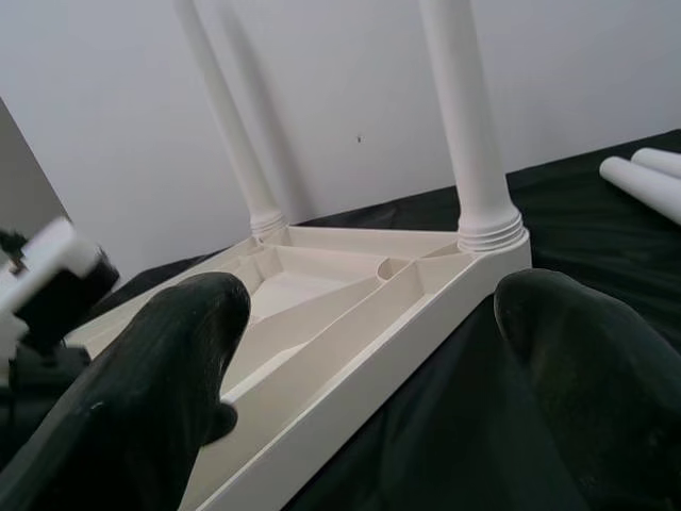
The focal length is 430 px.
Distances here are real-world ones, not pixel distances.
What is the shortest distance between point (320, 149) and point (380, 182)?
0.10m

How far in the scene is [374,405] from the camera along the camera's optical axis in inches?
9.98

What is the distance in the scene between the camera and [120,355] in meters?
0.06

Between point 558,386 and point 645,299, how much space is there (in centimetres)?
25.1

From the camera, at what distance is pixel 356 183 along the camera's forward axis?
63.2cm

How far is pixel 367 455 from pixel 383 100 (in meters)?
0.48

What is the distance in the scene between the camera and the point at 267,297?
476mm

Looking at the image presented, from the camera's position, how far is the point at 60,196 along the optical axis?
30.50 inches

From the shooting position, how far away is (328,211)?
655 mm

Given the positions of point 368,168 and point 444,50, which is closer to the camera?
point 444,50

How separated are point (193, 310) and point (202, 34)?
535mm

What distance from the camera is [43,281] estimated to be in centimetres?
16.8

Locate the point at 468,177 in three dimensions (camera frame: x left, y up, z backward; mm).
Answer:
(-100, 56, -330)

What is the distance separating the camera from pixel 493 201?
33.0 centimetres

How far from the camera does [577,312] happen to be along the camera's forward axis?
0.242 feet

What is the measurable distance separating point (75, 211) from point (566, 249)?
2.585ft

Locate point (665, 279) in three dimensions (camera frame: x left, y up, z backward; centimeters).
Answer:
(-22.0, -1.9, -28.6)

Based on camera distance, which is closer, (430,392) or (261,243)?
(430,392)

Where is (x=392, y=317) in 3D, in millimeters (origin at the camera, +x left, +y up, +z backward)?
(-40, -50, -324)

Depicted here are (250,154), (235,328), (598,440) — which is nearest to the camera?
(598,440)

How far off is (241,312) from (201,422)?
0.088 feet

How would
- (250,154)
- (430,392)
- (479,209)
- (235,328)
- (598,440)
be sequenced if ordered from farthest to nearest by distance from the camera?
(250,154), (479,209), (430,392), (235,328), (598,440)
